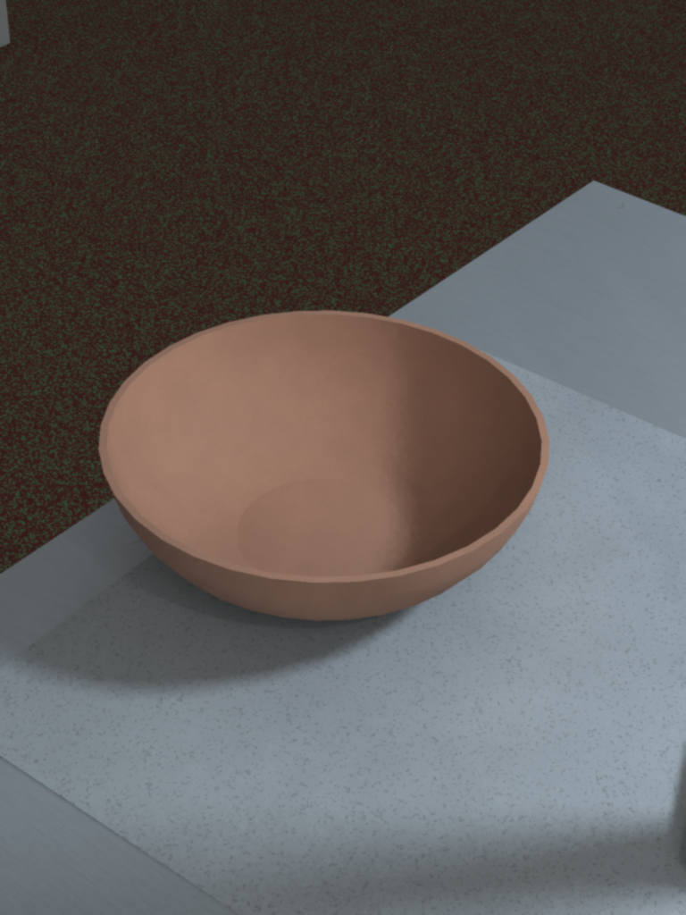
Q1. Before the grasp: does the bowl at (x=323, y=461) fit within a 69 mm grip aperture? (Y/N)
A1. N

